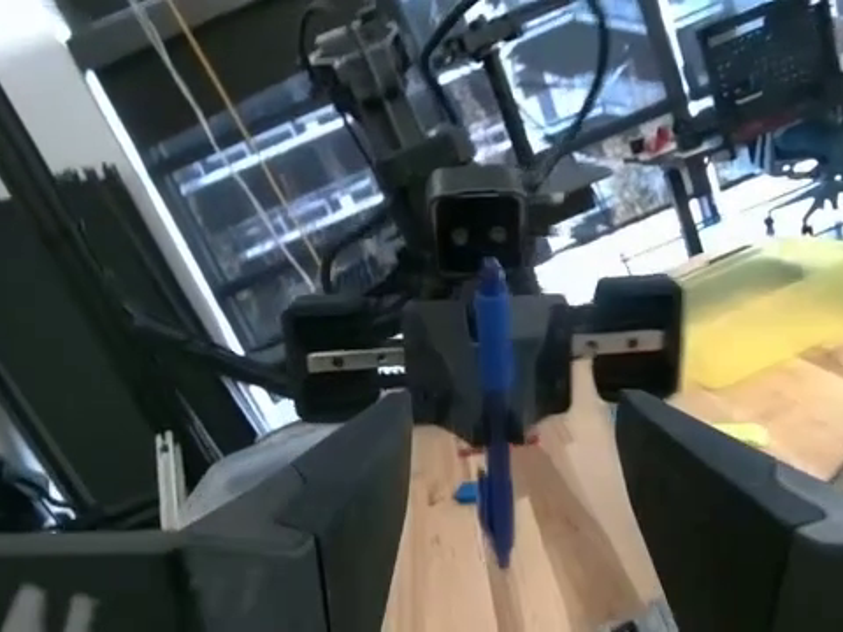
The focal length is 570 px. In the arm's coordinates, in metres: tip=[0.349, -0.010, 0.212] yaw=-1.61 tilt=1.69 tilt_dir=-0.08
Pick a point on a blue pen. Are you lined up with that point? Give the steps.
Blue pen: at (492, 413)
Going straight down, the gripper lands: below the picture
Offset right in the picture ~ -0.014 m
Offset up in the picture ~ 0.086 m
Picture right, in the arm's axes = (cos(yaw), sin(yaw)) = (cos(-1.61), sin(-1.61)) = (-0.039, -0.999)
Picture up, in the arm's axes = (-sin(yaw), cos(yaw)) = (0.999, -0.039)
Move = offset right * picture right + offset up * picture up = -0.014 * (-0.039, -0.999) + 0.086 * (0.999, -0.039) = (0.086, 0.011) m
Goal = tip + move = (0.349, -0.010) + (0.086, 0.011) = (0.435, 0.001) m
Distance to move = sqrt(0.086**2 + 0.011**2) = 0.087 m
Lined up (within 0.02 m)? 0.087 >= 0.02, so no
